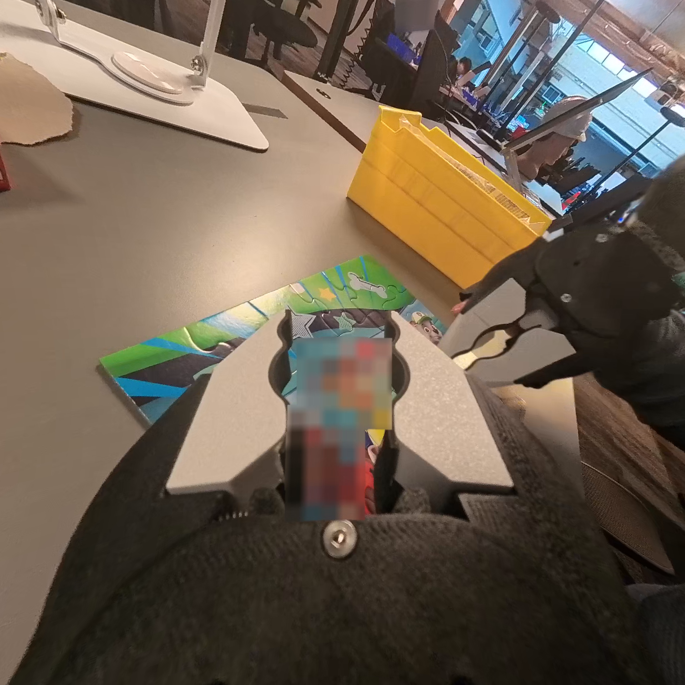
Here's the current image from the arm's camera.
Camera-wise, the point at (608, 69) or the point at (399, 178), which is closer?

the point at (399, 178)

The point at (650, 79) vs the point at (0, 34): is the first one farther from the camera?

yes

How far does the camera sit from the point at (180, 407)?

8.0 cm

The point at (326, 160): more than 27 cm from the lens or not?

yes

Estimate the camera's range to the point at (79, 239).

16.7 cm

How far is it from the point at (399, 178) over to the point at (79, 239)?

31.4 cm

What is the Euclidean distance between the point at (180, 407) and the point at (650, 79)?

694.2 cm

